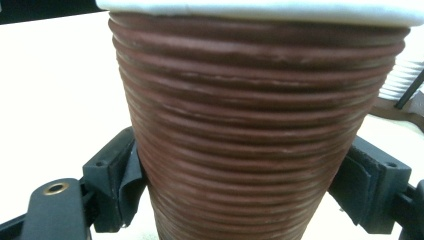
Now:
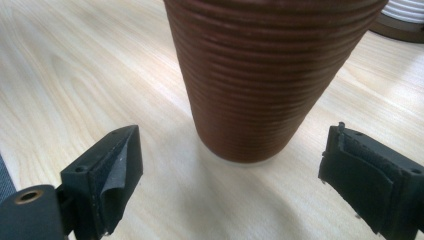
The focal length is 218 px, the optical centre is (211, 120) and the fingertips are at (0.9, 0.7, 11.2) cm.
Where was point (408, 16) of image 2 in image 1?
[383, 93]
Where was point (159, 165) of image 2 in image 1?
out of view
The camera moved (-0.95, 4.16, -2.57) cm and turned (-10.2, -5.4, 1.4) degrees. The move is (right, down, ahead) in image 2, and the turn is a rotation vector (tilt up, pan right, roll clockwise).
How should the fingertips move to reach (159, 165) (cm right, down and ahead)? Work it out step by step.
In image 1: out of view, so can't triangulate
Depth by eye ~ 13.6 cm
Right of the camera = (x - centre x) * depth / focal length = (159 - 211) * 13.6 / 218 = -3.2 cm
Down from the camera = (y - centre y) * depth / focal length = (165 - 120) * 13.6 / 218 = 2.8 cm
From the fingertips = (right, down, depth) - fingertips = (-3.2, 2.8, 13.6) - (0.9, 0.7, 11.2) = (-4.1, 2.1, 2.4) cm
Between the fingers? no
